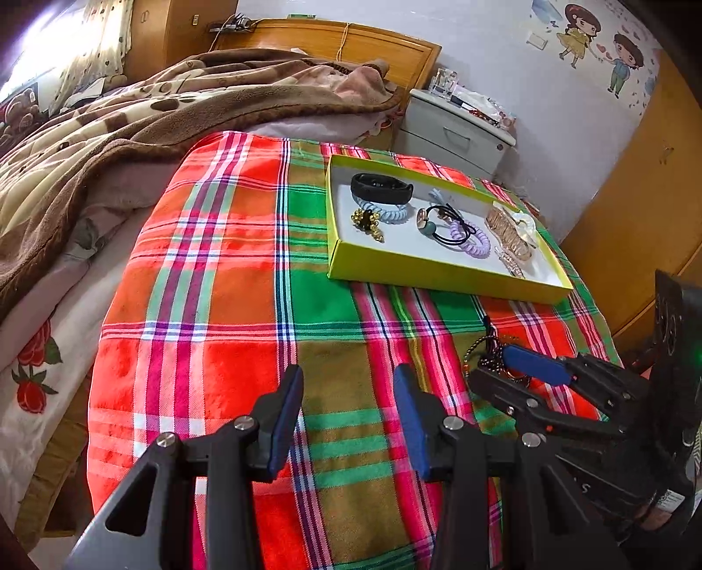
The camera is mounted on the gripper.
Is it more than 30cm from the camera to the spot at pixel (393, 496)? No
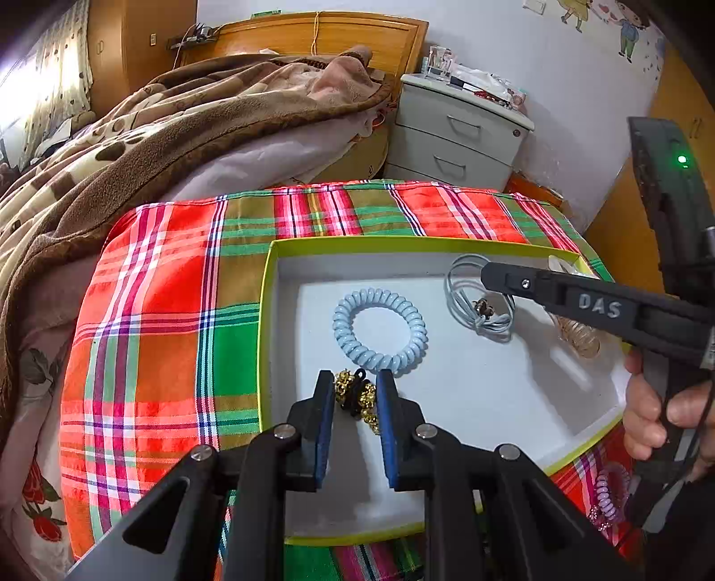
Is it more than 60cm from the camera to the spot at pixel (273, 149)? No
